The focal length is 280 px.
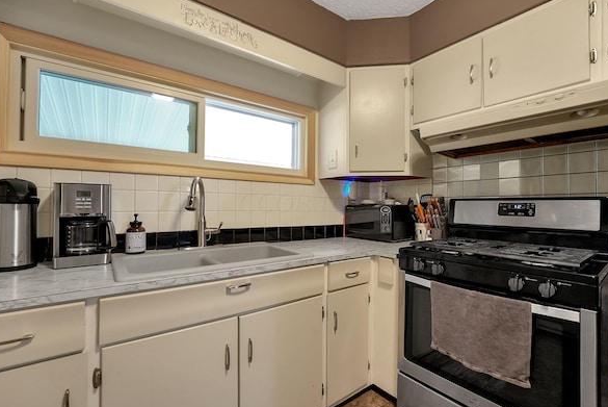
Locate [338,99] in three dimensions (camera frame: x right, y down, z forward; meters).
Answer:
(0.26, -0.78, 2.10)

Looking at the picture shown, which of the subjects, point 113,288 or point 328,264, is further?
point 328,264

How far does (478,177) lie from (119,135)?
2.18m

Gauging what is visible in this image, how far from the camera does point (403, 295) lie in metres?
1.52

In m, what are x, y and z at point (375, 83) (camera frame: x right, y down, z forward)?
(0.52, -0.86, 2.01)

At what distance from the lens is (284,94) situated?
2.08m

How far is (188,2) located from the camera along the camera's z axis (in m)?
1.39

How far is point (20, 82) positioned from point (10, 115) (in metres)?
0.16

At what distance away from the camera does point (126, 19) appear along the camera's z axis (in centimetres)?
148

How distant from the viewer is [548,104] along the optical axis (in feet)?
4.04

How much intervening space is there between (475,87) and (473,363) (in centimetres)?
145

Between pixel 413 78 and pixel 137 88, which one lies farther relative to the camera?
pixel 413 78

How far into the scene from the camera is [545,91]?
1.37 meters

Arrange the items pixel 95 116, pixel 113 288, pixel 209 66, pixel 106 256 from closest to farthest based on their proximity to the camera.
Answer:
pixel 113 288 < pixel 106 256 < pixel 95 116 < pixel 209 66

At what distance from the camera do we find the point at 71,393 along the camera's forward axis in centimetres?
86

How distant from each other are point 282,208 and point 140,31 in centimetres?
132

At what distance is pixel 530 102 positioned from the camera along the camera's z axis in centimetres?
130

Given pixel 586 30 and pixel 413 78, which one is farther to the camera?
pixel 413 78

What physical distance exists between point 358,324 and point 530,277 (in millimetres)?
883

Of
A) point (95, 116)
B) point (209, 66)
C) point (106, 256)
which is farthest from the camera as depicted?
point (209, 66)

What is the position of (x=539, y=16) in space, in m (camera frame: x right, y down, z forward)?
(1.18, -0.93, 1.39)

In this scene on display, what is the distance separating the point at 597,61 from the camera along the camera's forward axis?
1.23 metres

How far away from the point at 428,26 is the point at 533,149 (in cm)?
103
